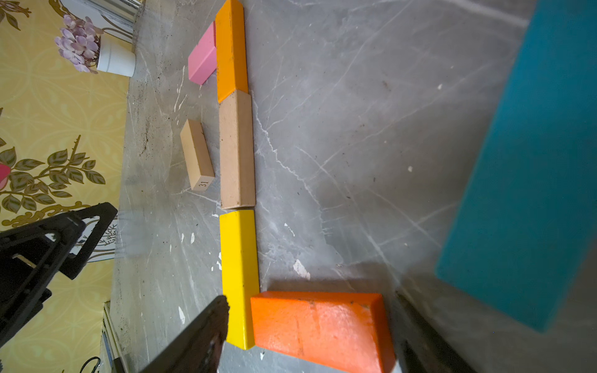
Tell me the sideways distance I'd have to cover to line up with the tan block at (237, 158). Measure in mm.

left: 54

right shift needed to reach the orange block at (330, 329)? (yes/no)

Yes

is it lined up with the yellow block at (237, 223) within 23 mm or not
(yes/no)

No

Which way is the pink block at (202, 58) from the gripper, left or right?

left

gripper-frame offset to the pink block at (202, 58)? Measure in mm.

left: 110, up: 103 and forward: 189

